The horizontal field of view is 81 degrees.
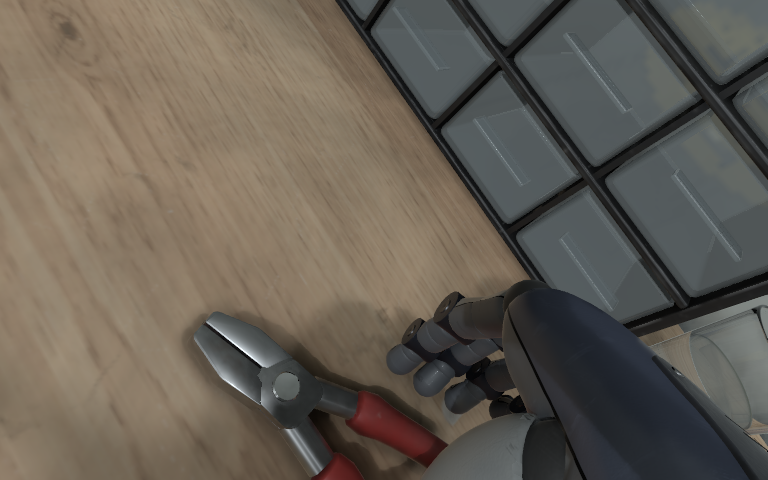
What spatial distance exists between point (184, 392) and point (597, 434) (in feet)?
0.467

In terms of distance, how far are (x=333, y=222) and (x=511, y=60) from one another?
163 millimetres

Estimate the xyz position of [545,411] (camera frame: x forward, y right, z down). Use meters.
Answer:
(0.095, 0.034, 0.036)

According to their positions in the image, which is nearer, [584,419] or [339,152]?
[584,419]

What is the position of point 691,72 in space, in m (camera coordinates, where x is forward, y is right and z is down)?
(0.233, 0.159, -0.086)

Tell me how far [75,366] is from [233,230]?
0.082 m

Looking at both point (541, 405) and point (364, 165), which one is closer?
point (541, 405)

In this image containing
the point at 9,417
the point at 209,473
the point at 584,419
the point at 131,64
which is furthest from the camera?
the point at 131,64

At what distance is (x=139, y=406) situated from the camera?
0.156 m

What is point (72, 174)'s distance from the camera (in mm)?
180

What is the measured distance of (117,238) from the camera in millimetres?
178

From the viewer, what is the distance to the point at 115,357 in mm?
159

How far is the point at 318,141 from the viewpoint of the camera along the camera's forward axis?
0.889 ft

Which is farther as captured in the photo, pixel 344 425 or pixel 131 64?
pixel 131 64

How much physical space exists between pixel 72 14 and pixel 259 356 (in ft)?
0.616

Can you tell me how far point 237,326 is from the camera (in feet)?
0.573

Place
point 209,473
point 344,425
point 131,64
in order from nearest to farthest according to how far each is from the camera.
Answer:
point 209,473, point 344,425, point 131,64

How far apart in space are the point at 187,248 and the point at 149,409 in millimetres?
66

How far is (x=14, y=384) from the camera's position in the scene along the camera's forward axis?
0.460 feet

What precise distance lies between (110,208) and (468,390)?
0.171 m

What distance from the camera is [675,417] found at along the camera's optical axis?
7.9cm

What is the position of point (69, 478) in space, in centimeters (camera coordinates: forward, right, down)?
(13.7, -9.6, 7.3)

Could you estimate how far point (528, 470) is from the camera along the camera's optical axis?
0.283 ft
